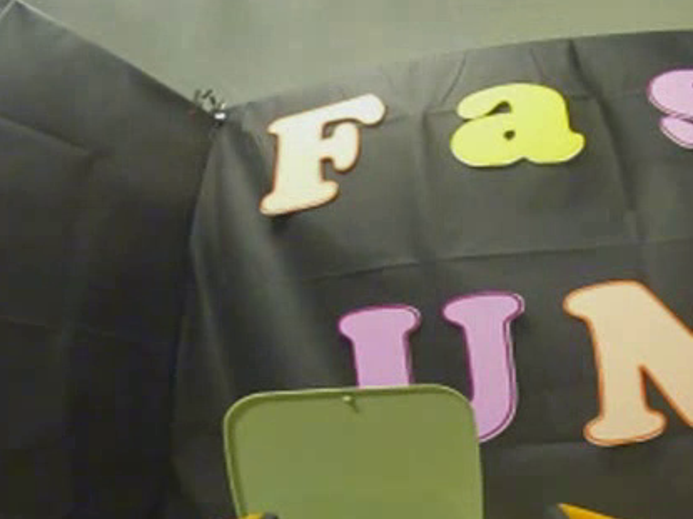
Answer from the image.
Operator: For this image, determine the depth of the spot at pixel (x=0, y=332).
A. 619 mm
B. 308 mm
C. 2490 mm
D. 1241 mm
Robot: A.
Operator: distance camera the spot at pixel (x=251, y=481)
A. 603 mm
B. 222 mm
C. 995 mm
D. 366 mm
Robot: D.
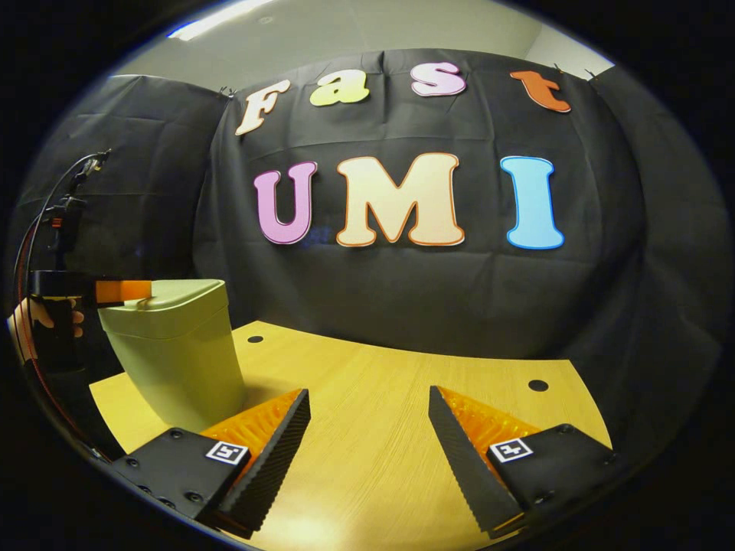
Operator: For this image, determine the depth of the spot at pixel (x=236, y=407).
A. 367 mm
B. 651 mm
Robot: A.
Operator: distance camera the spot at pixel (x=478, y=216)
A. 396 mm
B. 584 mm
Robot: B.
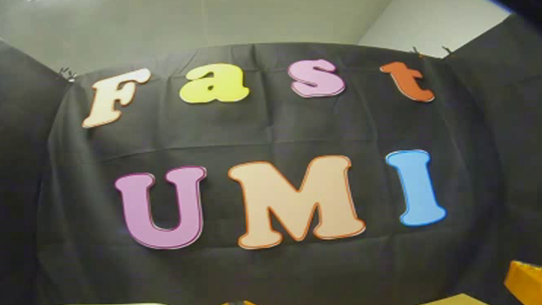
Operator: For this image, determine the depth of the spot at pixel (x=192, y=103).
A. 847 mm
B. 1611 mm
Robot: A.
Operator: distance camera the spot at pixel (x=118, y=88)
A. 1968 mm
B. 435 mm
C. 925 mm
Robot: C.
